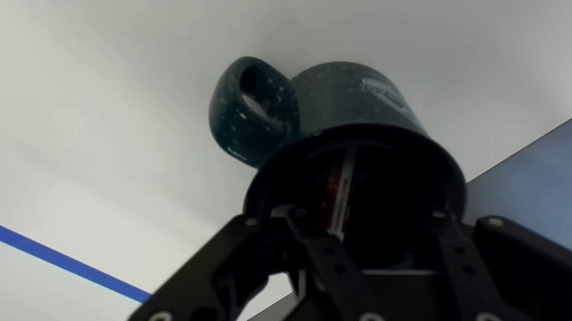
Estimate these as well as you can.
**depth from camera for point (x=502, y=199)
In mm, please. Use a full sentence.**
The depth of point (x=502, y=199) is 274 mm.

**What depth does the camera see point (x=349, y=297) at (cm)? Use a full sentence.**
Seen from the camera, point (x=349, y=297) lies at a depth of 7.5 cm.

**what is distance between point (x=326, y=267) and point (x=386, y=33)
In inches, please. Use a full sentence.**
As the crow flies, point (x=326, y=267) to point (x=386, y=33) is 6.2 in.

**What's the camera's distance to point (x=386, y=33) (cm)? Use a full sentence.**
Looking through the camera, point (x=386, y=33) is about 19.6 cm away.

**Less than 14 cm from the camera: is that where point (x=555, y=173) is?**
No

